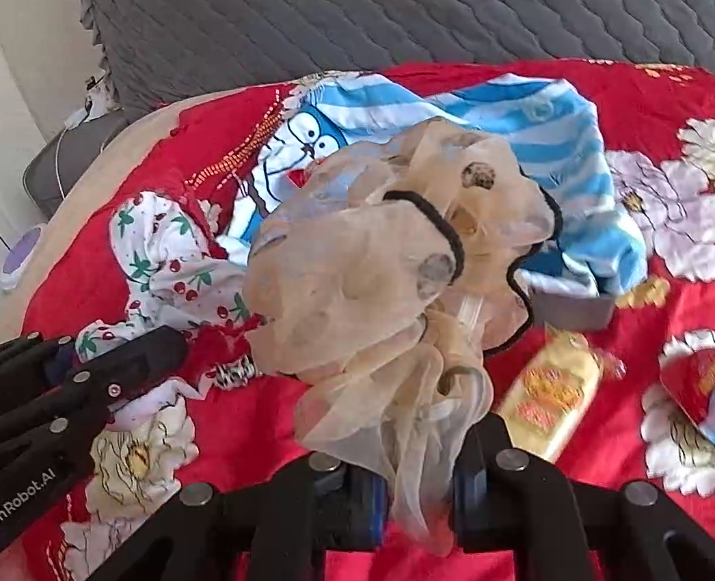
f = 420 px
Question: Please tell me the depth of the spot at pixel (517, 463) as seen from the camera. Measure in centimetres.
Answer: ~7 centimetres.

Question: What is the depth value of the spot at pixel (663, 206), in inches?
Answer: ~10 inches.

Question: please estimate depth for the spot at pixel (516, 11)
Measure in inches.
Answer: ~19 inches.

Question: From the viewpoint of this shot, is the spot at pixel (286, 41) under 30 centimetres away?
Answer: No.

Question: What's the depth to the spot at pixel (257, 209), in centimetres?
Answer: ~36 centimetres.

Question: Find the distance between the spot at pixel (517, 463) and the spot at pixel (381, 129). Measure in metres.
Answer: ~0.37 metres.

